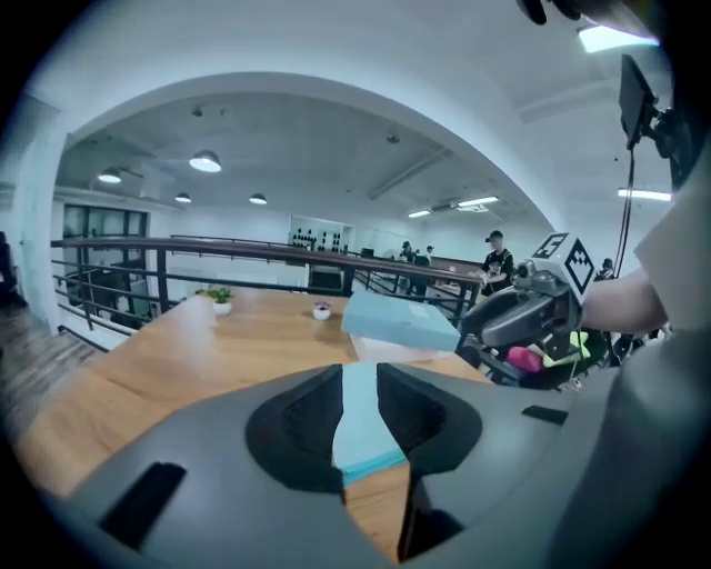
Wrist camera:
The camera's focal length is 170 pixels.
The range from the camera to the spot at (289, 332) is 19.5 inches.
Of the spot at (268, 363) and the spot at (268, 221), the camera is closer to the spot at (268, 363).
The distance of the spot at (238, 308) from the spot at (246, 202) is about 251.0 inches.
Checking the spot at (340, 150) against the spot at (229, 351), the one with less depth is the spot at (229, 351).
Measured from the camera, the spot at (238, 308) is 22.3 inches away.
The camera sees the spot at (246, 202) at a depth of 197.8 inches.
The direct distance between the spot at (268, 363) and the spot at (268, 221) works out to 258.4 inches.
